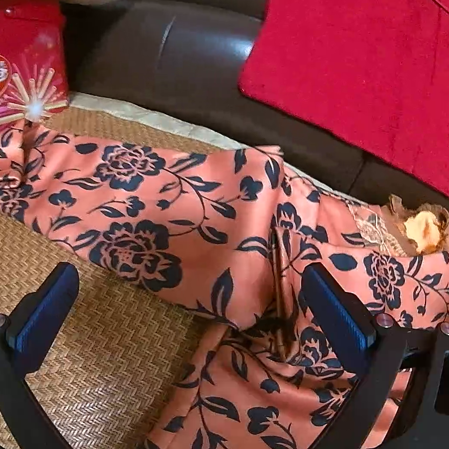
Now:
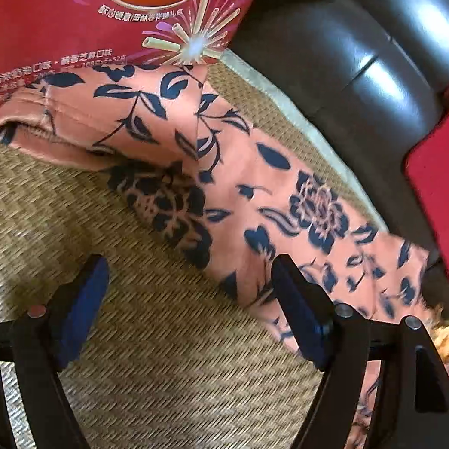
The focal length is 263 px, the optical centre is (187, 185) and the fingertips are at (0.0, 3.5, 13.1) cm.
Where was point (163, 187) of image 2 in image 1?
[6, 190]
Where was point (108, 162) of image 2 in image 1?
out of view
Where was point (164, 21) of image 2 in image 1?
[0, 106]
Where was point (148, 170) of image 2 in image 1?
out of view
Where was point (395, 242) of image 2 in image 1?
[226, 155]
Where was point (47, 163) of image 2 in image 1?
out of view
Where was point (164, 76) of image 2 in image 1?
[1, 136]
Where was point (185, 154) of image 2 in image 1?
[15, 170]
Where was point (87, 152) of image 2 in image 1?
out of view
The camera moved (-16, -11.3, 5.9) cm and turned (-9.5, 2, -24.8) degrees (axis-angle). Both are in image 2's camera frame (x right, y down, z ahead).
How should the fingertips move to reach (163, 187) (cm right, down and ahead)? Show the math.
Match in image 1: (6, 190)
Lens distortion: too large to triangulate
Depth ~ 15.2 cm
Right of the camera = (x - centre x) * depth / focal length = (163 - 187) * 15.2 / 263 = -1.4 cm
Down from the camera = (y - centre y) * depth / focal length = (187 - 185) * 15.2 / 263 = 0.1 cm
Offset = (right, down, depth) - fingertips = (-1.4, 0.1, 15.2) - (0.0, 3.5, 13.1) = (-1.4, -3.4, 2.1) cm
If I closed now, would that point be between the fingertips? no
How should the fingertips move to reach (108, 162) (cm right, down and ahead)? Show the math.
Match in image 1: out of view, so can't triangulate
Depth ~ 14.1 cm
Right of the camera ~ -4.4 cm
Down from the camera ~ -1.3 cm
Offset = (right, down, depth) - fingertips = (-4.4, -1.3, 14.1) - (0.0, 3.5, 13.1) = (-4.4, -4.8, 1.0) cm
If I closed now, would that point be between the fingertips? no
